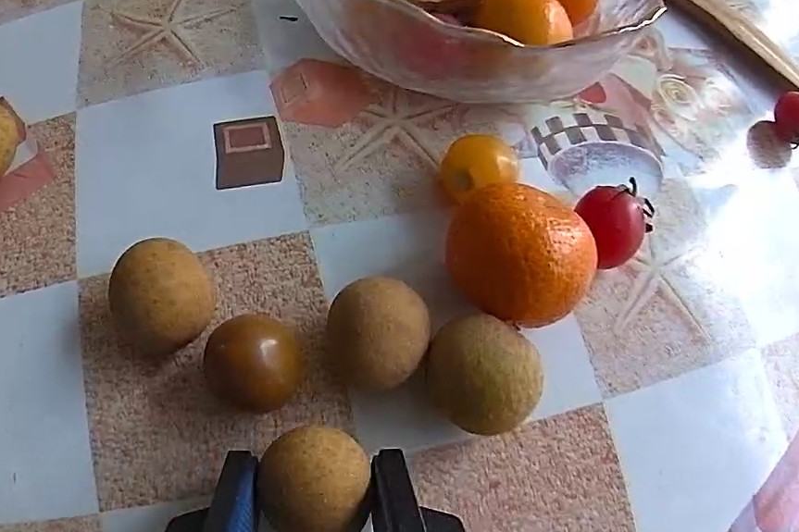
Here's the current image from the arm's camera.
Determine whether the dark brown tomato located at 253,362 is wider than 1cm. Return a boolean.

True

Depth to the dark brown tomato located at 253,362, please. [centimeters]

12.1cm

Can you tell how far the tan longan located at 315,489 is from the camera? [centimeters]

10.6cm

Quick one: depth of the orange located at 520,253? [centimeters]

11.8cm

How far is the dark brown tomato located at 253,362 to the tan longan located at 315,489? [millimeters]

31mm

